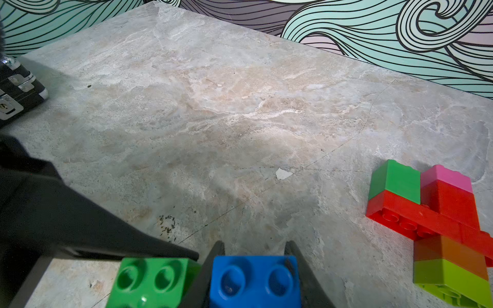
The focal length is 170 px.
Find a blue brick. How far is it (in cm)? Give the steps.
Position in the image: (254, 283)
Opposite edges: (211, 281), (299, 281)
Size in the image = 299 − 211 = 88 px
Actual size ≈ 3.0 cm
Depth = focal length × actual size / size in the image = 170 × 3.0 / 88 = 5.8 cm
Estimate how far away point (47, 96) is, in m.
0.26
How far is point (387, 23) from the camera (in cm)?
33.2
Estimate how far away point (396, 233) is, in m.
0.18
